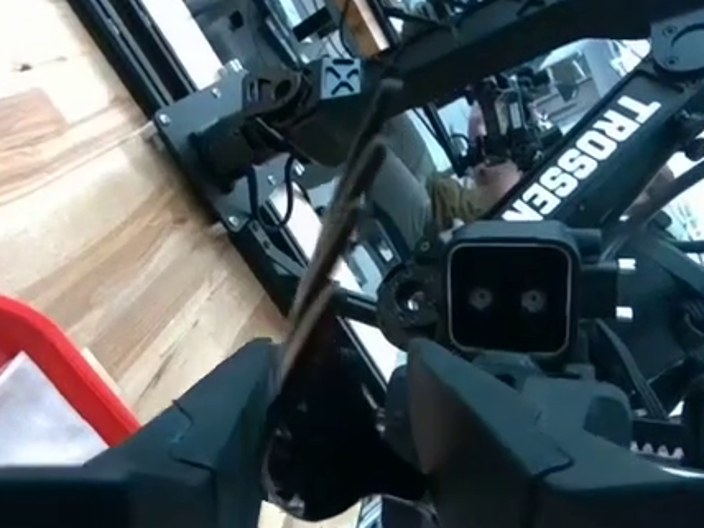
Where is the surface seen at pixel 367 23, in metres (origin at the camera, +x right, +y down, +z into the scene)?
(0.038, -0.641, 1.441)

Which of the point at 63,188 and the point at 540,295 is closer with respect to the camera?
the point at 540,295

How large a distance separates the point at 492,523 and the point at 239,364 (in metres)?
0.04

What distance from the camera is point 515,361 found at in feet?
0.63

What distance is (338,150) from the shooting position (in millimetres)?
450

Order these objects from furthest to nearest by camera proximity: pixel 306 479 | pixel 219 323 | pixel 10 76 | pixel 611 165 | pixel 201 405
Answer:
1. pixel 219 323
2. pixel 10 76
3. pixel 611 165
4. pixel 306 479
5. pixel 201 405

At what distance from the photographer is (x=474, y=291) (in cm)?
20.8

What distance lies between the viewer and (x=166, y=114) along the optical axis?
18.14 inches

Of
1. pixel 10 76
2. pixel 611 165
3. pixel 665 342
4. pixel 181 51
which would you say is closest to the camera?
pixel 665 342

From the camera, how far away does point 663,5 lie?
319 millimetres

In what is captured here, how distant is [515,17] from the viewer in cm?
36.3

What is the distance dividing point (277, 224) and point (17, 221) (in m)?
0.27

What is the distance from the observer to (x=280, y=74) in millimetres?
447

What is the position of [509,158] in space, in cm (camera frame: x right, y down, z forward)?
(45.9, -31.1, 163.4)

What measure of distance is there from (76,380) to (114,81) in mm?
281

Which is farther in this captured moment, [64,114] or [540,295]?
[64,114]

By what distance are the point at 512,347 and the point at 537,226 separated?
48 mm

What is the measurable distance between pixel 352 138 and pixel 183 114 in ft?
0.55

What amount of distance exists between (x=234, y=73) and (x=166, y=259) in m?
0.28

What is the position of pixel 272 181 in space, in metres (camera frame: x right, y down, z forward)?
(-0.087, -0.089, 0.573)

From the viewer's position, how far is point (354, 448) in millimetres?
196

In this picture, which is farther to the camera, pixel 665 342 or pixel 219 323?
pixel 219 323

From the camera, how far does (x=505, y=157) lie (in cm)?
163.1
